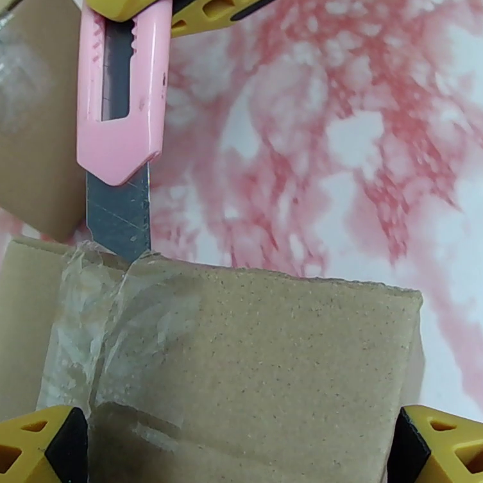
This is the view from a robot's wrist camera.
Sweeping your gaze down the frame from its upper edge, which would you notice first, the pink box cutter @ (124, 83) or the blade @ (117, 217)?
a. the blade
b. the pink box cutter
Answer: b
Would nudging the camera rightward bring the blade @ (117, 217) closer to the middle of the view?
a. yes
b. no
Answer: b
